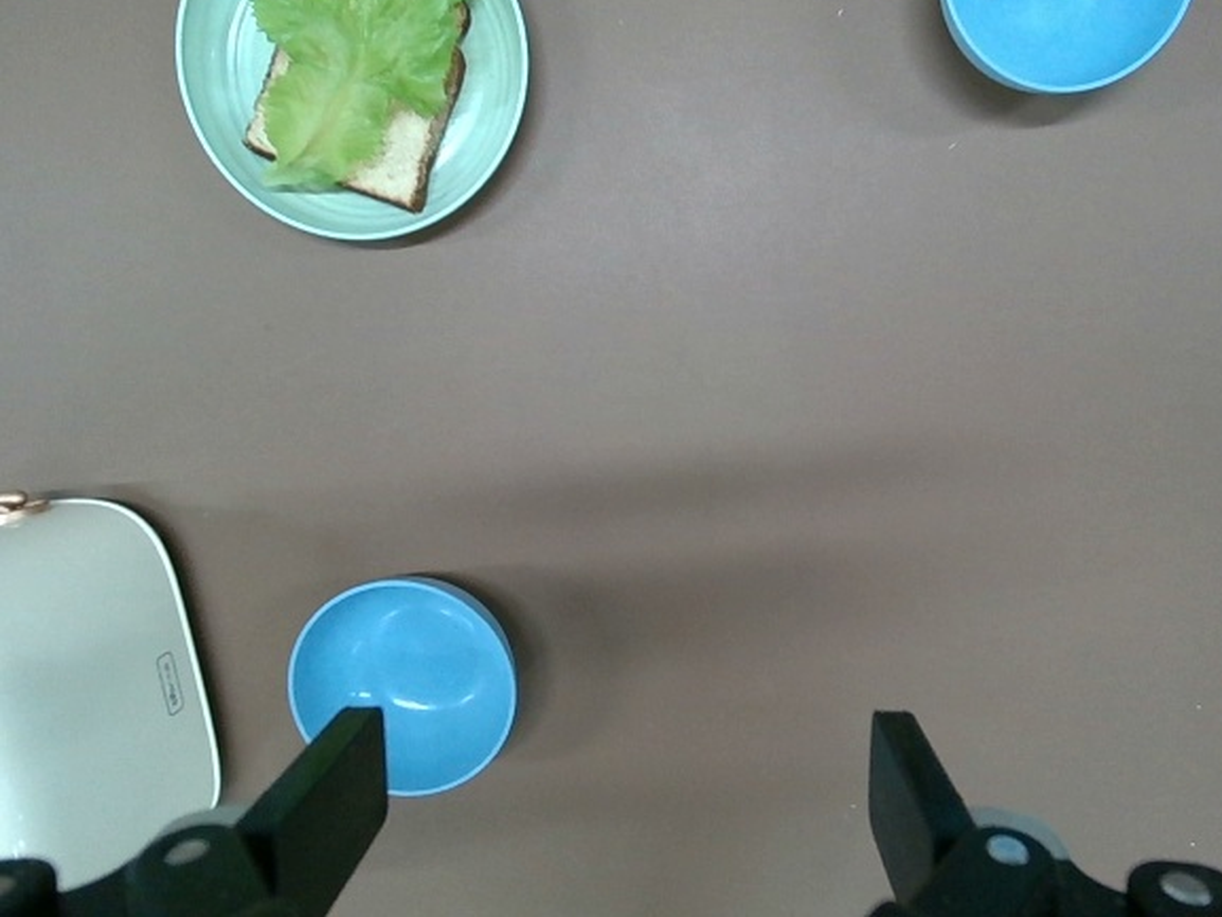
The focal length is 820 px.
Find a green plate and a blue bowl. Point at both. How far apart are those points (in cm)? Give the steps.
Green plate: at (223, 49), depth ≈ 47.7 cm
Blue bowl: at (411, 646), depth ≈ 52.6 cm
Difference across the image ≈ 37.6 cm
Depth difference = 52.6 - 47.7 = 4.9 cm
Straight-line distance = √(difference across the image² + depth difference²) = √(37.6² + 4.9²) = 37.9 cm
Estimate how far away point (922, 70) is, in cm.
48.3
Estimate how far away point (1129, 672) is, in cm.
53.4
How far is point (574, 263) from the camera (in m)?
0.502
